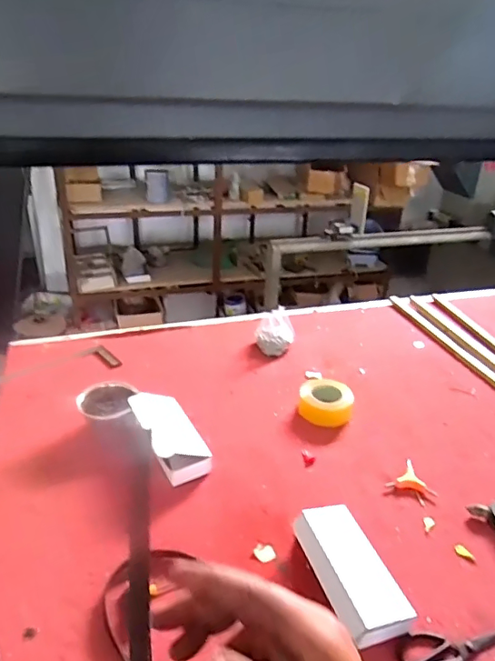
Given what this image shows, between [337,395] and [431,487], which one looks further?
[337,395]

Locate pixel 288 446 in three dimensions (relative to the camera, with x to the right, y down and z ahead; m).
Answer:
(0.093, 0.266, 1.171)

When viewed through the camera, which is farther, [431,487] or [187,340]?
[187,340]

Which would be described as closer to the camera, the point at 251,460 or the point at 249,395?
the point at 251,460

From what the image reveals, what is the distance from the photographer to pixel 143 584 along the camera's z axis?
267 millimetres

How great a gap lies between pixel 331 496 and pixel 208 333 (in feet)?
2.374

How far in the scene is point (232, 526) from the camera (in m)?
0.965

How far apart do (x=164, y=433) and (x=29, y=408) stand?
1.208 feet

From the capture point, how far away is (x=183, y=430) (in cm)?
112.8

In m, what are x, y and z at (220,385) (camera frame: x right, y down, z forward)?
(-0.071, 0.145, 1.340)

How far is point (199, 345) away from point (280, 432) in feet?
1.447

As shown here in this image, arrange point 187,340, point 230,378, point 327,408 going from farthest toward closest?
1. point 187,340
2. point 230,378
3. point 327,408

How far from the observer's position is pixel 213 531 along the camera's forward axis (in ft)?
3.134

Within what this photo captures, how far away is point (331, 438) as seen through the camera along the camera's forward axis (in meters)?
1.208

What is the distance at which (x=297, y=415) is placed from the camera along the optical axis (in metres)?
1.274

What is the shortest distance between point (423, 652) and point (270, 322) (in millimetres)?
947

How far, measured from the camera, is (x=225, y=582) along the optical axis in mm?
267

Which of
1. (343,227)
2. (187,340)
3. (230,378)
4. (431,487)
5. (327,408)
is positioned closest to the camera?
(431,487)

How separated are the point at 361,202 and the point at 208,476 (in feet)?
6.000

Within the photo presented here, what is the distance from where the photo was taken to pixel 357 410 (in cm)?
129.7

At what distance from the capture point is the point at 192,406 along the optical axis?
4.147 feet

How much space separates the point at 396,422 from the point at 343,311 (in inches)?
26.42

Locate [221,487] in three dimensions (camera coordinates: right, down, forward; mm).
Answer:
(-54, 324, 1056)
